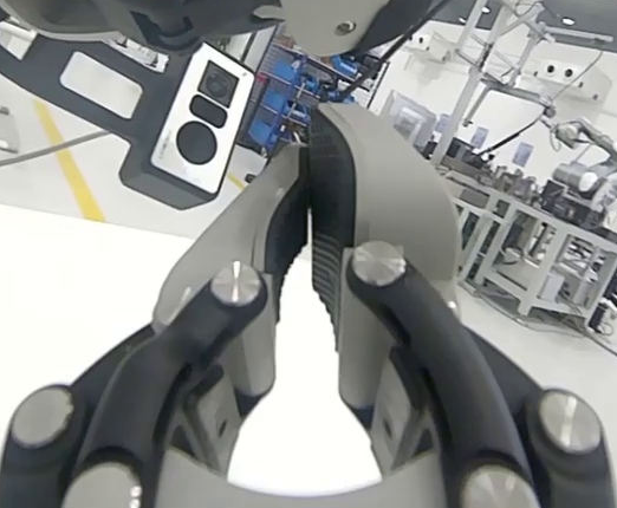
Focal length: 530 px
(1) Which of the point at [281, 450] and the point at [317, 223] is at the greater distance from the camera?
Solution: The point at [281, 450].
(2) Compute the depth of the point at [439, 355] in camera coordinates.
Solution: Approximately 0.078 m.
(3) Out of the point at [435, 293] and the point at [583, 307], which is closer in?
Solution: The point at [435, 293].
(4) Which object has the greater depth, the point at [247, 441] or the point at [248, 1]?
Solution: The point at [247, 441].
